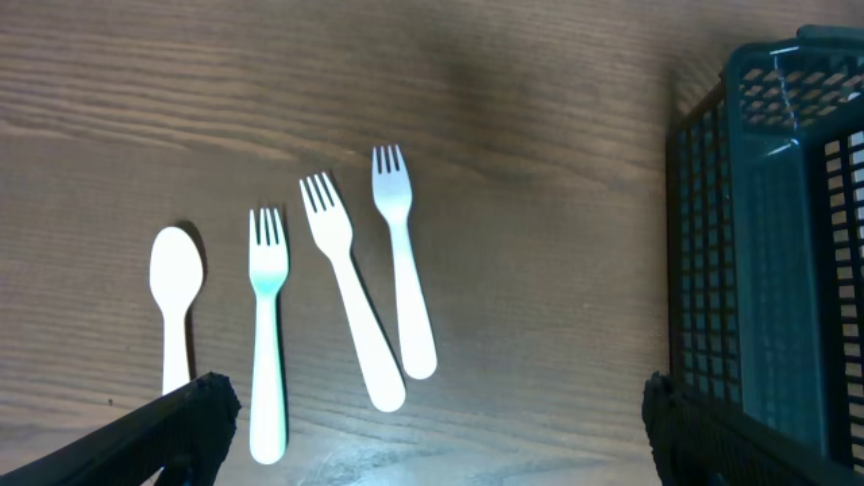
* **forward reach from the jaw tips to the spoon at (177,292):** 6.7in
* **lateral correction for the spoon at (177,292):** left
